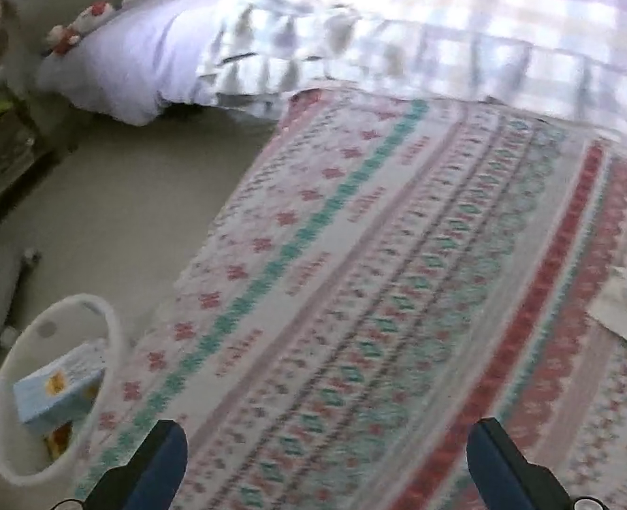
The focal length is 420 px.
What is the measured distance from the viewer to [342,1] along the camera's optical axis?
39.2 centimetres

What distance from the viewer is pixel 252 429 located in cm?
22.0

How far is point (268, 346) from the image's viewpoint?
9.99 inches

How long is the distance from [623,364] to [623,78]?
0.200 metres

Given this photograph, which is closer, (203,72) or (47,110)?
(203,72)

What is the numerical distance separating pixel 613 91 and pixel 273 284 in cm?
28.7

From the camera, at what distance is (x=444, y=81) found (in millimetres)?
320

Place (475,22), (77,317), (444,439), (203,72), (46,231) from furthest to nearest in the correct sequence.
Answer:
(46,231) → (203,72) → (77,317) → (475,22) → (444,439)

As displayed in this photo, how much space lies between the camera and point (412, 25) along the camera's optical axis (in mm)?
322

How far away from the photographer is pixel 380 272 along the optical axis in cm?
26.7

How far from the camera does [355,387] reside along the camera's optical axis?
8.72 inches

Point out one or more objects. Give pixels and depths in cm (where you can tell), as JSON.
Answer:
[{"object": "patterned bedspread", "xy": [394, 312], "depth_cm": 24.5}, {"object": "checked quilt", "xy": [496, 12], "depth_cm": 27.2}, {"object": "bin", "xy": [13, 414]}]

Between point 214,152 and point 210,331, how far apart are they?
87.1cm

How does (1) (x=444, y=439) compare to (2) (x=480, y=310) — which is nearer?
(1) (x=444, y=439)

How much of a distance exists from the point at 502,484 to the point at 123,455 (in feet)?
0.777

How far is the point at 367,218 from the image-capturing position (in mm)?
301

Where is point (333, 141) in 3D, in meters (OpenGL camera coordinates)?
(0.018, 0.104, -0.374)

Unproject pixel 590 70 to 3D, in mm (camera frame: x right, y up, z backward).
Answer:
(197, 143, -236)
